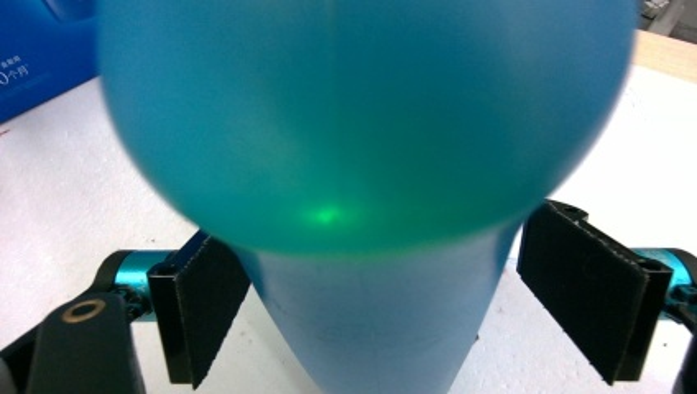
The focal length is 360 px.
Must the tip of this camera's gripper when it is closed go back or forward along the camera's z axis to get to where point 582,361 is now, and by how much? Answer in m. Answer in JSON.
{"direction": "forward", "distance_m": 0.041}

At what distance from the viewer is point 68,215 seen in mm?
229

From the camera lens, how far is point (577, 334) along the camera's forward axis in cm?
7.9

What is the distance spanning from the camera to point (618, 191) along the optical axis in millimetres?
202

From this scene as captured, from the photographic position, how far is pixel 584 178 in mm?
209

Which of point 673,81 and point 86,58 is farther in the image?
point 86,58

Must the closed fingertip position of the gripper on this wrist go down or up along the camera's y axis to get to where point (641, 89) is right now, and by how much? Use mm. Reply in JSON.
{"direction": "up", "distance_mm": 82}

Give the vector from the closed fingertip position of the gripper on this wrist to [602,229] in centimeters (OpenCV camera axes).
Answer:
(12.7, 1.1, 7.7)

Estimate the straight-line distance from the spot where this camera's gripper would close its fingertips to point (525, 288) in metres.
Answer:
0.107

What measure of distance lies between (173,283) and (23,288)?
20.3 cm

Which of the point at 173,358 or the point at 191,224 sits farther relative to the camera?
the point at 191,224

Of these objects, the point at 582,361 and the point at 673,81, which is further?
the point at 673,81

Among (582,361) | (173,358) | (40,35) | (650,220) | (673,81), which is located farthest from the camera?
(40,35)

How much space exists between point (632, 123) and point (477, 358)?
0.623 ft

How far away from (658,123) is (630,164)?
4.5cm

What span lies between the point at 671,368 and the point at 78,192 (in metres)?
0.339

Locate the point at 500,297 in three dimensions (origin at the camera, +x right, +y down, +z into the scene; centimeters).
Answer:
(7.4, 4.9, 17.3)

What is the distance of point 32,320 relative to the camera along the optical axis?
0.616ft

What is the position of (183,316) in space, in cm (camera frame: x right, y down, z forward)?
(-3.2, 2.3, 7.0)

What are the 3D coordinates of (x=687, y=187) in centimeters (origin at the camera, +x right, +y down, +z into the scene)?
(19.1, -0.5, 19.9)

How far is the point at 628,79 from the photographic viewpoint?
25.7 centimetres

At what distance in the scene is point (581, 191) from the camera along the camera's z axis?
20.5 centimetres

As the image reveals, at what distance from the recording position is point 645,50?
0.298m

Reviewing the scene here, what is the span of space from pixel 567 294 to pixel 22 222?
30.1cm

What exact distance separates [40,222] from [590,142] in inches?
13.96

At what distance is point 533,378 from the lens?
0.496ft

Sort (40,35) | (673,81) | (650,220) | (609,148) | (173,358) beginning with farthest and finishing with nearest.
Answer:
(40,35), (673,81), (609,148), (650,220), (173,358)
